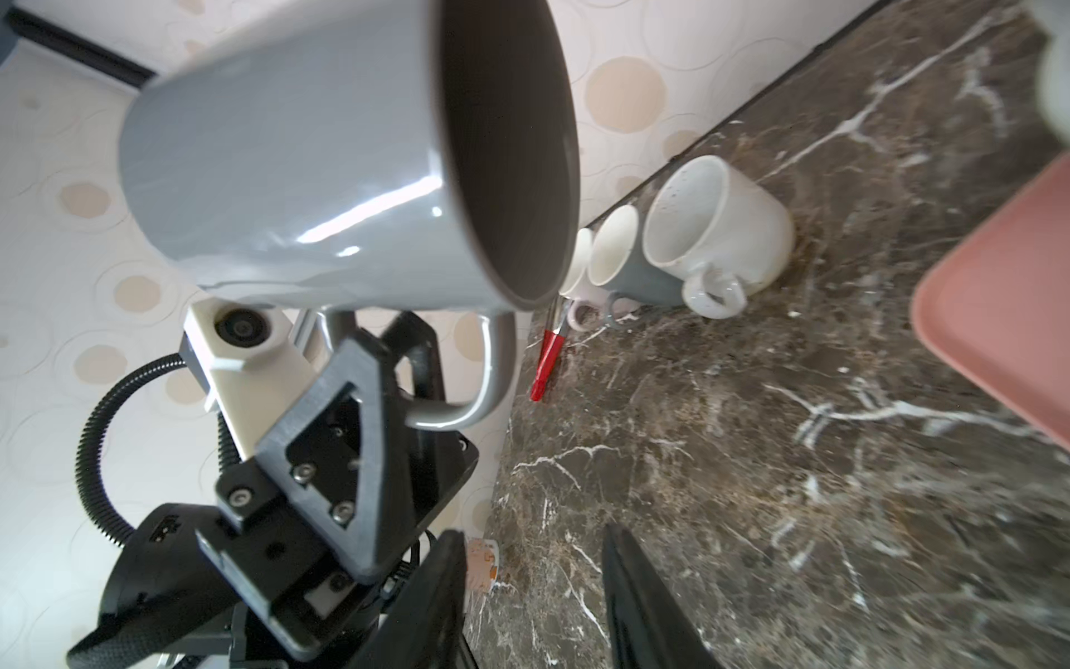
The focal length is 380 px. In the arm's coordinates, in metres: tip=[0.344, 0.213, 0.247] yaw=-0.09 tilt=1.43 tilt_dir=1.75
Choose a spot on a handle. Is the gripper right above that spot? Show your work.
Handle: at (497, 358)
Going straight down, the gripper lands at: (976, 629)
Gap right in the image ≈ 0.016 m (measured parallel to the ground, though from here the point appears left of the landing spot)
Gap up in the image ≈ 0.039 m
Image right, in the arm's axes = (cos(yaw), sin(yaw)) = (cos(-0.09), sin(-0.09)) = (0.996, -0.090)
Image up, in the arm's axes = (-sin(yaw), cos(yaw)) = (0.090, 0.996)
Move = gap right * image right + gap up * image up = 0.016 * (0.996, -0.090) + 0.039 * (0.090, 0.996) = (0.019, 0.037) m
Goal = tip + move = (0.344, 0.213) + (0.019, 0.037) = (0.363, 0.250) m
Distance to move = sqrt(0.019^2 + 0.037^2) = 0.042 m
Lined up (within 0.02 m)? 0.042 >= 0.02, so no
